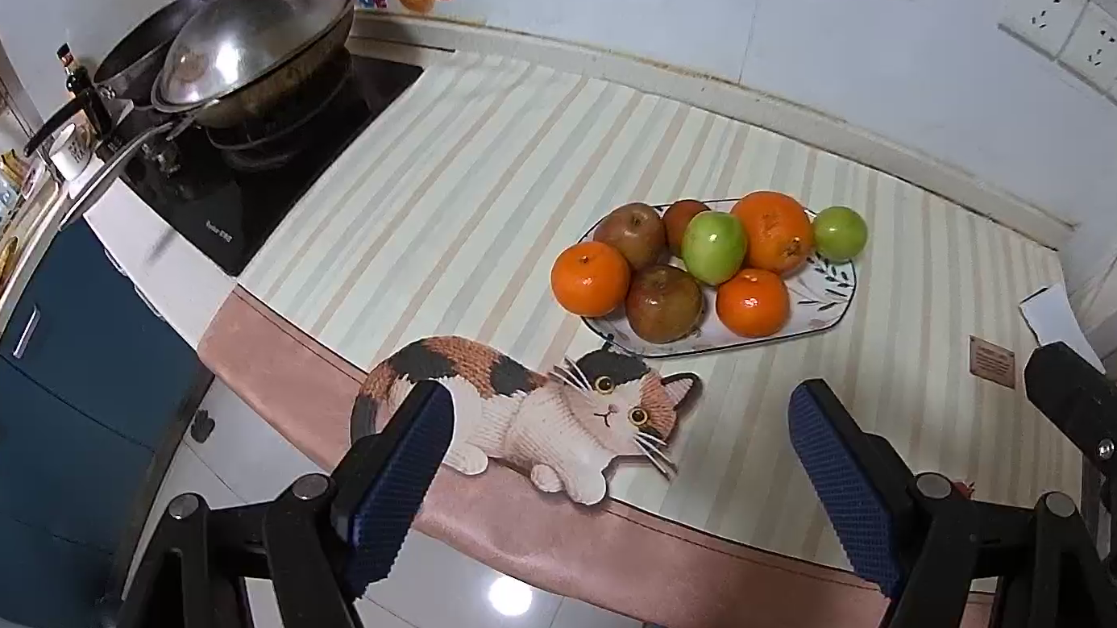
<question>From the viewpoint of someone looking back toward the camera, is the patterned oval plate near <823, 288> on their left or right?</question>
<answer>Left.</answer>
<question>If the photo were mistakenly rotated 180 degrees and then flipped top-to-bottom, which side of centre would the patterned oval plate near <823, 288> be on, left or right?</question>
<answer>Left.</answer>
